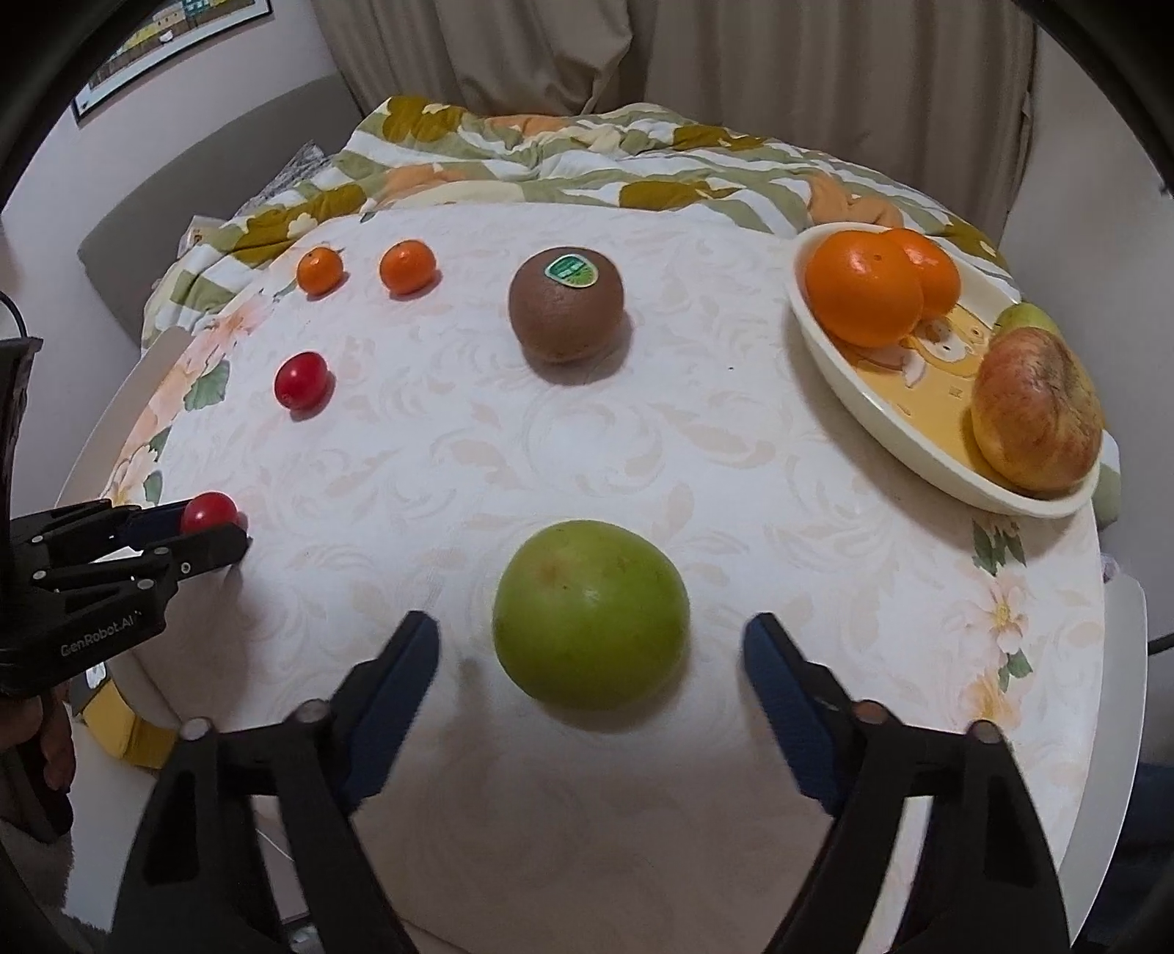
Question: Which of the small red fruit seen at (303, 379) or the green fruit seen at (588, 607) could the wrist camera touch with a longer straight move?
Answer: The small red fruit

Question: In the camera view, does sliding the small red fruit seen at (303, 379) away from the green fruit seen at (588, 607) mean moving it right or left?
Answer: Left

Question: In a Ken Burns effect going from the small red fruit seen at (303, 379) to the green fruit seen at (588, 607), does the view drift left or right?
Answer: Right

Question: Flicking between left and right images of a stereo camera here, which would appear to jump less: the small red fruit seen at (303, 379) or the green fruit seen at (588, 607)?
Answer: The small red fruit

